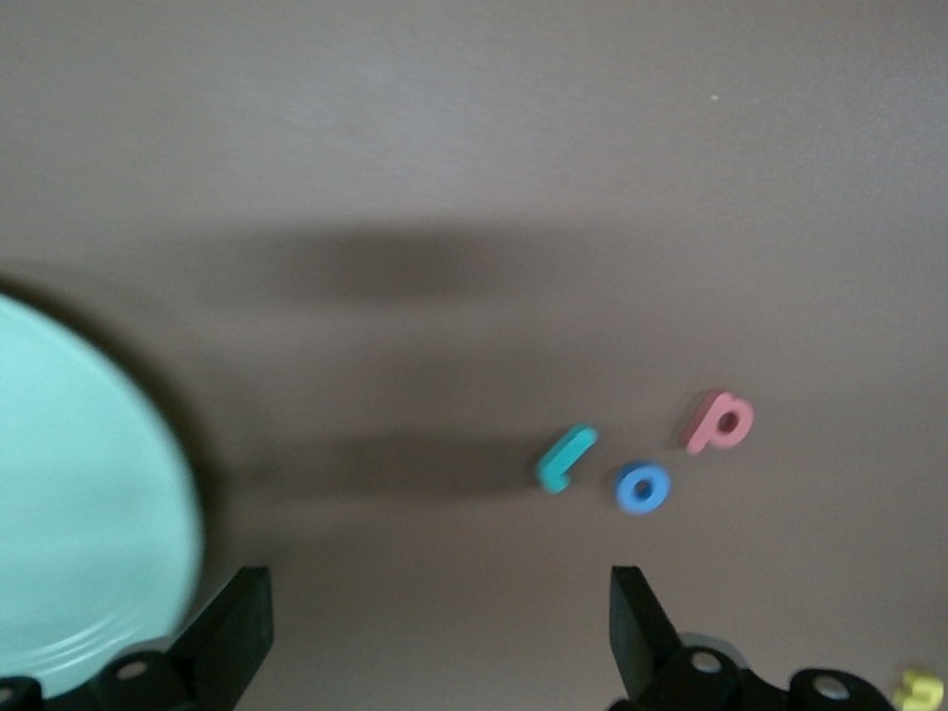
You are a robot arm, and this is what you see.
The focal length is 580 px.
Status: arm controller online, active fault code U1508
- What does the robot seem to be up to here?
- It seems to be holding its open gripper over a table with small items on it, perhaps getting ready to pick one up.
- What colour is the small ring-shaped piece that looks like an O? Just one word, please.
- Blue
- How far laterally do the gripper fingers have to travel to be aligned with the green plate near (74, 502), in inches?
- Left: 6.2 inches.
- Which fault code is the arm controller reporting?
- The arm controller is reporting fault code U1508.
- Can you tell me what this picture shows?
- A black two-fingered gripper is above a greyish-brown surface with part of a round turquoise plate-like object at the left and a few small colourful letter-shaped pieces at the right.
- Report the distance the green plate near (74, 502) lies ahead of the fingertips along the gripper's heading. In inches, please.
- Around 2.8 inches.
